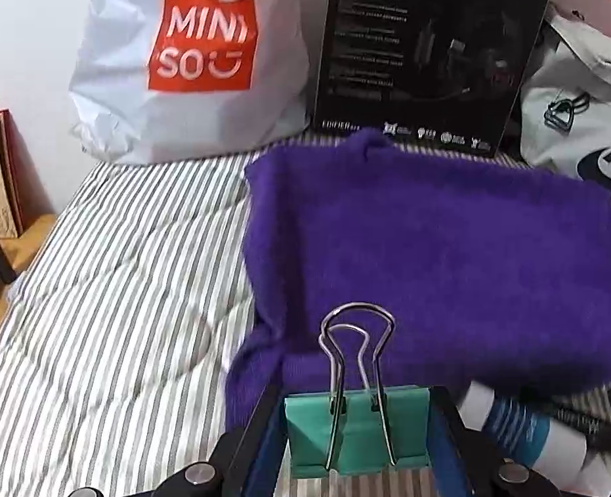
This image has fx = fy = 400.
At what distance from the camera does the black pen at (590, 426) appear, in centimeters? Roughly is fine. 18 centimeters
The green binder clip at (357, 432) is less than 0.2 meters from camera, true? Yes
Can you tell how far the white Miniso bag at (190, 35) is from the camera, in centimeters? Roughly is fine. 27 centimeters
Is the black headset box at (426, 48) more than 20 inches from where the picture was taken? No
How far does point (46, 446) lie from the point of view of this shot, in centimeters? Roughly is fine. 18 centimeters
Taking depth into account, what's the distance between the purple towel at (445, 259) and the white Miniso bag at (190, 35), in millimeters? 262 millimeters
